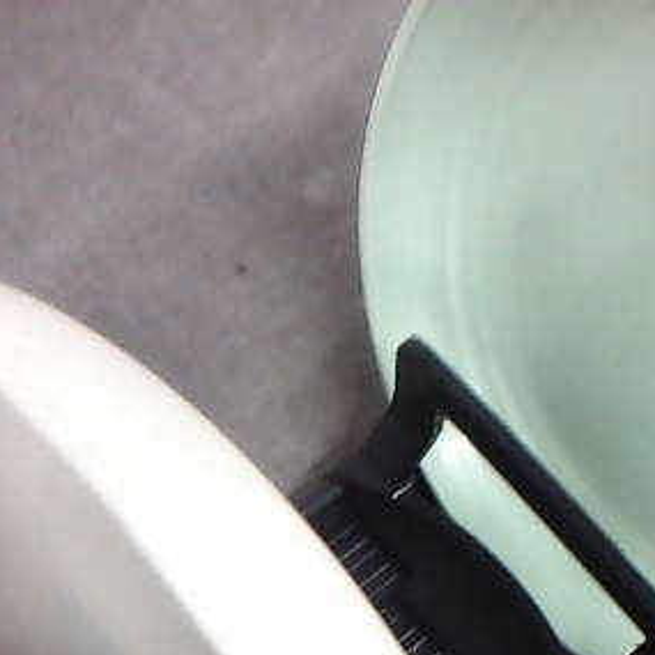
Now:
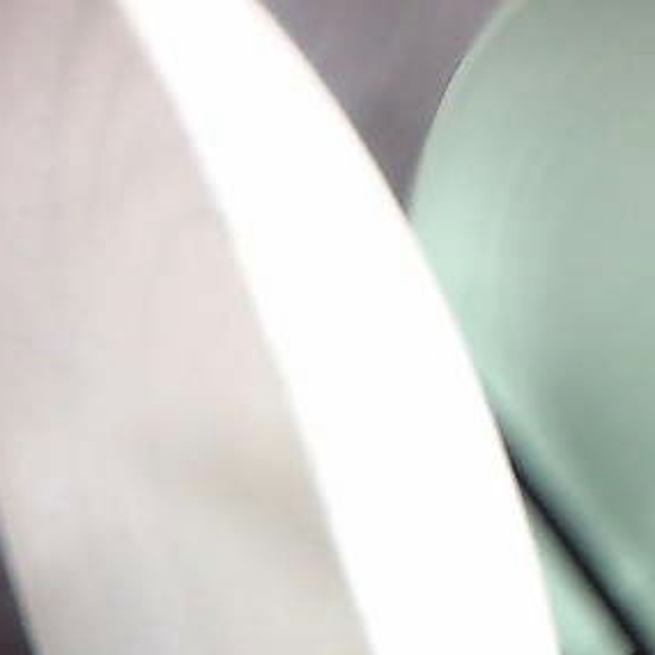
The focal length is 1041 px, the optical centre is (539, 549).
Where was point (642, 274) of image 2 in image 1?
[623, 229]
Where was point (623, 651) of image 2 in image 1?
[643, 636]
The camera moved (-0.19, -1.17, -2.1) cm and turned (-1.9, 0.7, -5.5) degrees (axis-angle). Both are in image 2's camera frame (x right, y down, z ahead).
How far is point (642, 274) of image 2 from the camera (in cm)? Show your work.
Match in image 1: (623, 229)
Lens distortion: small
With the camera's turn undone = (623, 229) rotated by (1.9, -0.7, 5.5) degrees = (643, 200)
Parallax in y = 200 - 274 = -74 px
Pixels from centre = 200 - 549 = -349 px
Depth = (focal length * move down - pixels from centre * move ahead) / parallax = (1041 * (-1.17) - (-349) * (-2.1)) / (-74) = (-1217.97 - 732.9) / (-74) = -1950.87 / (-74) = 26.4 cm
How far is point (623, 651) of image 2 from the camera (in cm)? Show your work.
Match in image 1: (643, 636)
Lens distortion: small
With the camera's turn undone = (643, 636) rotated by (1.9, -0.7, 5.5) degrees = (623, 610)
Parallax in y = 610 - 651 = -41 px
Pixels from centre = 610 - 549 = 61 px
Depth = (focal length * move down - pixels from centre * move ahead) / parallax = (1041 * (-1.17) - 61 * (-2.1)) / (-41) = (-1217.97 - (-128.1)) / (-41) = -1089.87 / (-41) = 26.6 cm
